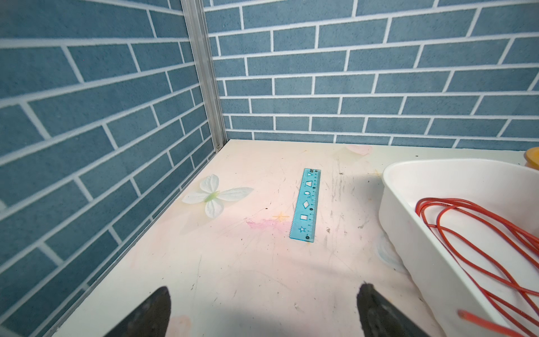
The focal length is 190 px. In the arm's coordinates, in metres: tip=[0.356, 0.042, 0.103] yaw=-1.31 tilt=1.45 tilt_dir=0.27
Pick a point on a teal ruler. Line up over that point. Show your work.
Teal ruler: pixel (304, 222)
Where the gripper would land: below the image
Gap right in the image ≈ 0.056 m
Gap up in the image ≈ 0.137 m
Image right, in the arm's axes = (cos(yaw), sin(yaw)) = (cos(-1.31), sin(-1.31)) = (0.258, -0.966)
Image up, in the arm's axes = (-sin(yaw), cos(yaw)) = (0.966, 0.258)
Move = gap right × image right + gap up × image up = 0.056 × (0.258, -0.966) + 0.137 × (0.966, 0.258) = (0.147, -0.019) m
Goal = tip + move = (0.356, 0.042) + (0.147, -0.019) = (0.503, 0.023) m
Length of the move = √(0.147² + (-0.019)²) = 0.148 m
Already lined up (within 0.02 m)? 0.148 ≥ 0.02, so no
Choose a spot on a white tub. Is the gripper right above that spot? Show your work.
White tub: pixel (457, 179)
Where the gripper would land: below the image
Gap right in the image ≈ 0.255 m
Gap up in the image ≈ 0.154 m
Image right, in the arm's axes = (cos(yaw), sin(yaw)) = (cos(-1.31), sin(-1.31)) = (0.258, -0.966)
Image up, in the arm's axes = (-sin(yaw), cos(yaw)) = (0.966, 0.258)
Move = gap right × image right + gap up × image up = 0.255 × (0.258, -0.966) + 0.154 × (0.966, 0.258) = (0.215, -0.207) m
Goal = tip + move = (0.356, 0.042) + (0.215, -0.207) = (0.571, -0.165) m
Length of the move = √(0.215² + (-0.207)²) = 0.298 m
Lined up (within 0.02 m)? 0.298 ≥ 0.02, so no
